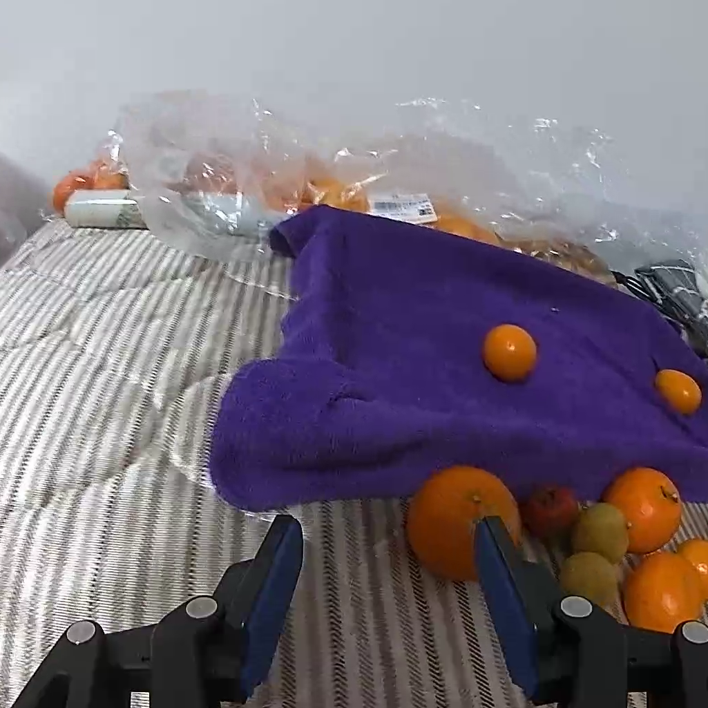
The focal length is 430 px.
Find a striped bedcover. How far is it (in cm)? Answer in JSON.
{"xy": [36, 488], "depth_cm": 11.8}
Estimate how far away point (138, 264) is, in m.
0.234
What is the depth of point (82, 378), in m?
0.160
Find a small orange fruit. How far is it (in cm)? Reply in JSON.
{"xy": [508, 347], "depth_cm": 22.1}
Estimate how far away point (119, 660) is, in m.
0.057
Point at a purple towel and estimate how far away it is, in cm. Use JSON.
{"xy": [404, 369], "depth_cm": 21.8}
